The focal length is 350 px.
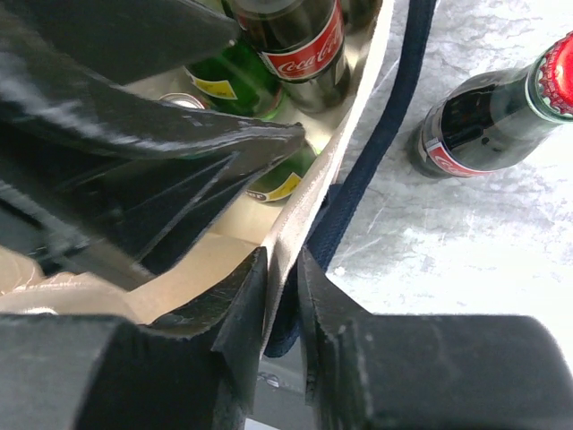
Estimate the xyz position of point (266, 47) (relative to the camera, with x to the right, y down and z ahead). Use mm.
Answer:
(-15, -91, 193)

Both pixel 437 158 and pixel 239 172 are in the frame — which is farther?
pixel 437 158

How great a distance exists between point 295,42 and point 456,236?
0.25m

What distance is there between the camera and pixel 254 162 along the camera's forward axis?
0.13m

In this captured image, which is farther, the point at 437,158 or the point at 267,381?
the point at 267,381

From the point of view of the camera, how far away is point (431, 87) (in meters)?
0.34

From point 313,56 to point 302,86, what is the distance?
47 mm

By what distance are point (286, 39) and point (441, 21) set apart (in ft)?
0.74

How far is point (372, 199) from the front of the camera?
1.178 feet

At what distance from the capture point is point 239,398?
8.0cm

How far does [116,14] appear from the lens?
0.12 meters

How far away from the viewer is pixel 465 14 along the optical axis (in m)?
0.33

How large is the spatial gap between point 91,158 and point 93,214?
0.02 m

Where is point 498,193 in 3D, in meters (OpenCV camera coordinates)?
(0.197, -0.018, 0.335)

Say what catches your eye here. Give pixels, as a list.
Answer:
- navy handle (394, 98)

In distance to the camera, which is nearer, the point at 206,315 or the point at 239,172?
the point at 206,315

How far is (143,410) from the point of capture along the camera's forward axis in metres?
0.04

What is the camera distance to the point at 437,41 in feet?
1.10
